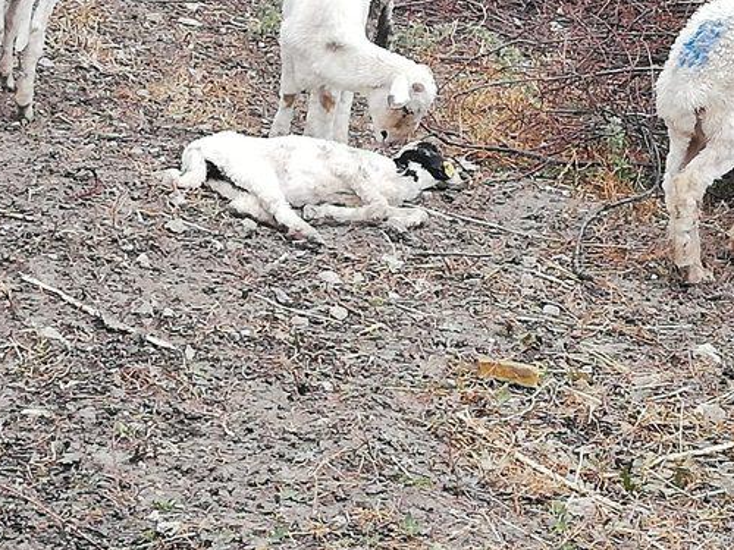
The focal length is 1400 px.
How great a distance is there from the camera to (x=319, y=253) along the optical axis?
6906 millimetres

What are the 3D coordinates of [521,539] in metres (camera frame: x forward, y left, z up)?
(4.83, -0.53, -0.90)

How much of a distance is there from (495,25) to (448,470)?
6.83 meters

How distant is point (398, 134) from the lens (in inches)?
306

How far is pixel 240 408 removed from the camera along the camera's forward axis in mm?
5459

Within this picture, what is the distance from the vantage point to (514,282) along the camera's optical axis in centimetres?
697

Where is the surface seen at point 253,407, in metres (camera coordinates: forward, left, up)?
(5.48, 0.44, -0.52)

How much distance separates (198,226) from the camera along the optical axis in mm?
6895

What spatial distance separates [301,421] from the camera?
213 inches

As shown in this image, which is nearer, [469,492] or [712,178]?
[469,492]

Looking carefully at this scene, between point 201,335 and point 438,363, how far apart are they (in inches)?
40.1

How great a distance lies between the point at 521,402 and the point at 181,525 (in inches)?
67.9

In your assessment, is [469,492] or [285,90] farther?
[285,90]

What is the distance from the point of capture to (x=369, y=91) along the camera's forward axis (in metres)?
7.63

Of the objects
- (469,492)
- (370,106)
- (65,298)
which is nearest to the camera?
(469,492)

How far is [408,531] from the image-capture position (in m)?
4.76

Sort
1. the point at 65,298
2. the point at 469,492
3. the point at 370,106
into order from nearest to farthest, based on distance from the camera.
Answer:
the point at 469,492, the point at 65,298, the point at 370,106

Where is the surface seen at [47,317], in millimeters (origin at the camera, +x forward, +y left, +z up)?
(5862, 1340, -179)

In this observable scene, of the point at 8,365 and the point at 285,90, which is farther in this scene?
the point at 285,90

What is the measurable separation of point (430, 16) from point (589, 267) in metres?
4.67

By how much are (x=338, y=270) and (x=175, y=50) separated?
3494mm

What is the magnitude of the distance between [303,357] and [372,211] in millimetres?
1604

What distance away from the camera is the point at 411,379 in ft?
19.2
